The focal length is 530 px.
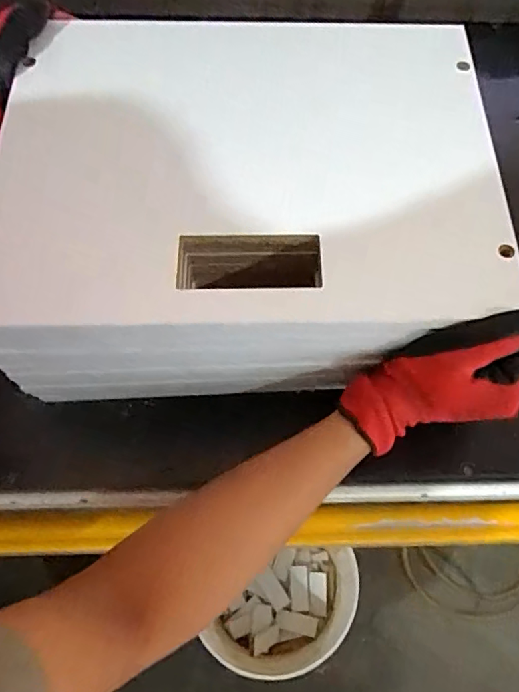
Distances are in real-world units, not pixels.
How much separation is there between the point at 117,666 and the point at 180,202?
1.006 feet

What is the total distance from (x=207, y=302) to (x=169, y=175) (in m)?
0.110

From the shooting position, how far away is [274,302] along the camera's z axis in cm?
35.6

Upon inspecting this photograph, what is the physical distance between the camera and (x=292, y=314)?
1.151ft

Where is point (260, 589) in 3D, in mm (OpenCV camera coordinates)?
(3, 515, 1111)

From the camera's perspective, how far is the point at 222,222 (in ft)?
1.252

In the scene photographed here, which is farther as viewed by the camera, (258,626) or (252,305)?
(258,626)

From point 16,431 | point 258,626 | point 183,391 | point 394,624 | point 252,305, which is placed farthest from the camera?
point 394,624

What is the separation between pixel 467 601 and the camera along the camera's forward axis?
1.201 metres

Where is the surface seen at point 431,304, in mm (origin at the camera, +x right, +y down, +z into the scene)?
(114, -27, 345)

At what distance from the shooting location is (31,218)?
39.0cm

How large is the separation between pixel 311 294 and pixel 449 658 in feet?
3.805

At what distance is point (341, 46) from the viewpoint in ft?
1.573

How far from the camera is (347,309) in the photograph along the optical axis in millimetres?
347

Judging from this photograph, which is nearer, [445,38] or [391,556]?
[445,38]

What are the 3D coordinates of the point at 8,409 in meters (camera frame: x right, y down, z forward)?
(-0.239, 0.062, 0.531)

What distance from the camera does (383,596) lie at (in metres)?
1.226

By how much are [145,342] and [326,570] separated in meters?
0.908

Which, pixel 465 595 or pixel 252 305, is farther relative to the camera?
pixel 465 595

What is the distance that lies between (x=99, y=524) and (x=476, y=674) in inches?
40.67

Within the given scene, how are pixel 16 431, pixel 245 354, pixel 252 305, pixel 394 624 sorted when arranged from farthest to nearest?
pixel 394 624 > pixel 16 431 > pixel 245 354 > pixel 252 305

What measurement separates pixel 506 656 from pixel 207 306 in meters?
1.235

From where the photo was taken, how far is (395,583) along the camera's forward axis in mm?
1235
